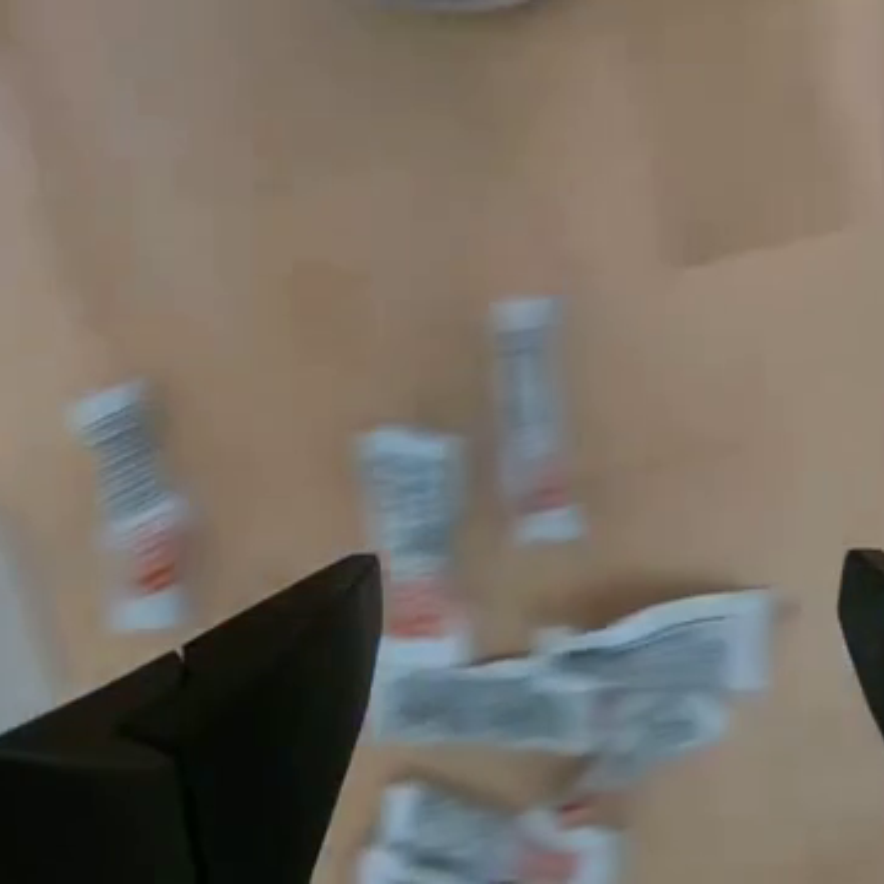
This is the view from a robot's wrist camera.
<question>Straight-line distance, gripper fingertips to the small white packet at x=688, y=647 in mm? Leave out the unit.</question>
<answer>107</answer>
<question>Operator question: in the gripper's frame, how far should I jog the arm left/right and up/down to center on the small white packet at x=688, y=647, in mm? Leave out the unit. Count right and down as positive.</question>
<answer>30, 66</answer>
